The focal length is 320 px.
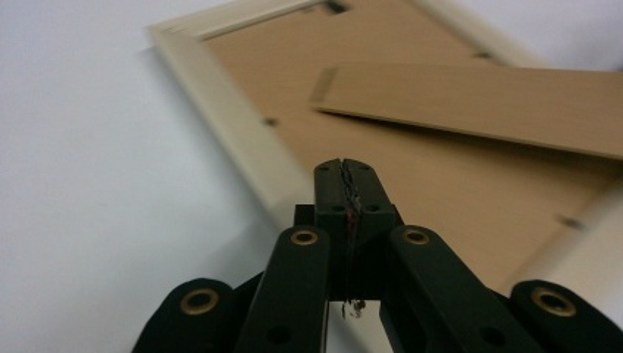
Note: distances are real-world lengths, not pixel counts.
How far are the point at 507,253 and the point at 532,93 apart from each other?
3.38 inches

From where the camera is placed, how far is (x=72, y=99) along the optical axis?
0.19 meters

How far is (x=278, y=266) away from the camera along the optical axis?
0.209 feet

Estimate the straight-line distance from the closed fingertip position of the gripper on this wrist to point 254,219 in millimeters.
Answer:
57

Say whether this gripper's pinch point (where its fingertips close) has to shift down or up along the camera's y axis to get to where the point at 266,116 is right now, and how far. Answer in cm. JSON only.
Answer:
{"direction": "up", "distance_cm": 4.3}

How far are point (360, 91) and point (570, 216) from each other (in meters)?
0.13

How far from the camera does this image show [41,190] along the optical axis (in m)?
0.15

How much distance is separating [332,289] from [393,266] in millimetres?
18

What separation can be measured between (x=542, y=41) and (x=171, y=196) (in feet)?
0.98

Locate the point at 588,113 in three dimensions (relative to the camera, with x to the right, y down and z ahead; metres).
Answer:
(0.131, -0.030, 0.150)

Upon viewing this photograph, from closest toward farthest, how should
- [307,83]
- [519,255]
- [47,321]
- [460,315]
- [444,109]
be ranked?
[460,315], [47,321], [519,255], [444,109], [307,83]

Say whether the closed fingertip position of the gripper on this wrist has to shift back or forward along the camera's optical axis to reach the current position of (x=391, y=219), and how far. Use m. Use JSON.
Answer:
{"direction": "back", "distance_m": 0.036}

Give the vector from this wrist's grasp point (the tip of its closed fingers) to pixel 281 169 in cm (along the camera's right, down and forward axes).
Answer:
(-2.5, -1.1, 5.3)

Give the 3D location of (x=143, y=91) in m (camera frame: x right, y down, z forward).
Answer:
(-0.103, -0.052, 0.194)

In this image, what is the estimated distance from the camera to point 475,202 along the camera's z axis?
168 mm

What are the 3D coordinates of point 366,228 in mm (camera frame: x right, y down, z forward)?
(13, 13, 78)

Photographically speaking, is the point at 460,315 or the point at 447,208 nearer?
the point at 460,315

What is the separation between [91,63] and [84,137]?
6.2 cm

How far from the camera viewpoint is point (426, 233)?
0.07 meters

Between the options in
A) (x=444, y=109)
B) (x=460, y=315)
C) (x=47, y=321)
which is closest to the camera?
(x=460, y=315)

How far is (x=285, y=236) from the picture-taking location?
74 millimetres

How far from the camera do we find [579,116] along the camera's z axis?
0.497 ft

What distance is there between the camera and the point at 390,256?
73 millimetres

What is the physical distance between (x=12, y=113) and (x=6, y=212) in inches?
2.58

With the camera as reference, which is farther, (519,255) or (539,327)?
(519,255)

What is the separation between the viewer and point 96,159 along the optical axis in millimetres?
166

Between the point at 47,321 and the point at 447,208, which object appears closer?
the point at 47,321
